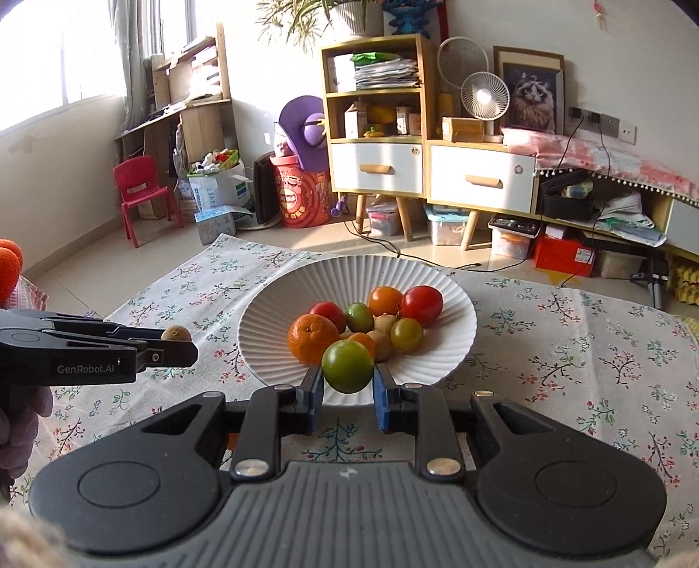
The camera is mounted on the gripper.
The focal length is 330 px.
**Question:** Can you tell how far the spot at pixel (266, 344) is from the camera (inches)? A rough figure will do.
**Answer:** Approximately 11 inches.

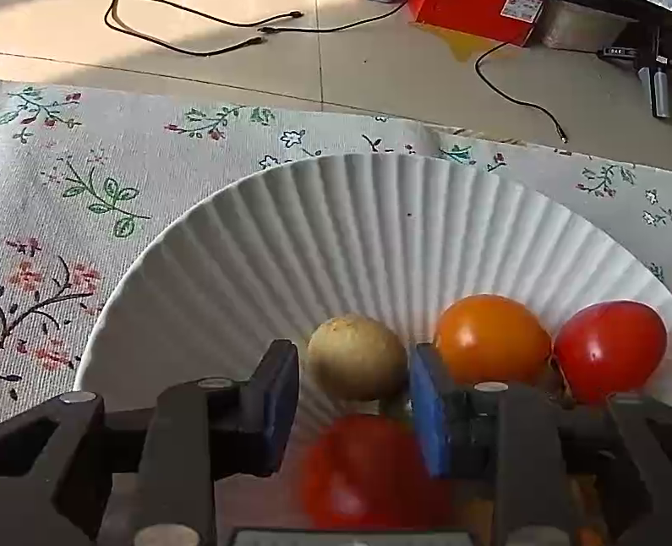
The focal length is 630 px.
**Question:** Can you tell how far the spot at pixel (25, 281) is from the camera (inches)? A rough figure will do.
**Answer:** Approximately 7 inches.

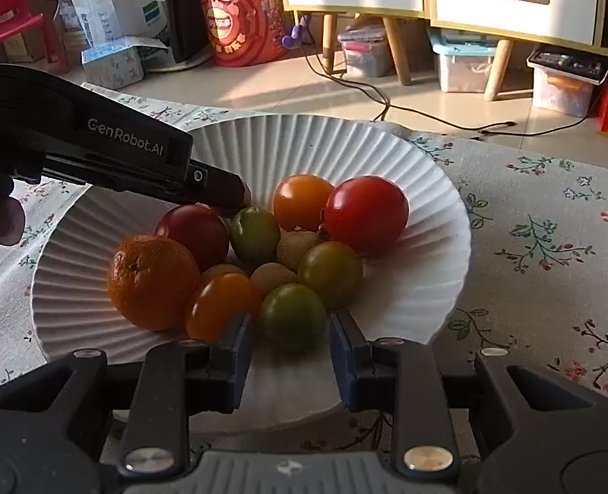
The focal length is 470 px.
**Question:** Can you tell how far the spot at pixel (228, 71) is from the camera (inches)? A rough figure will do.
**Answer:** Approximately 51 inches.

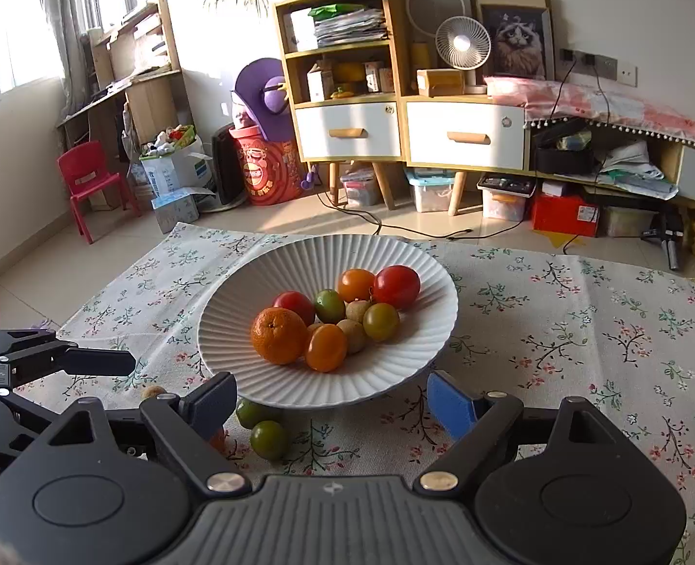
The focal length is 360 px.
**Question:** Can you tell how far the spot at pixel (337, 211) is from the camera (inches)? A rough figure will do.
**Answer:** Approximately 50 inches.

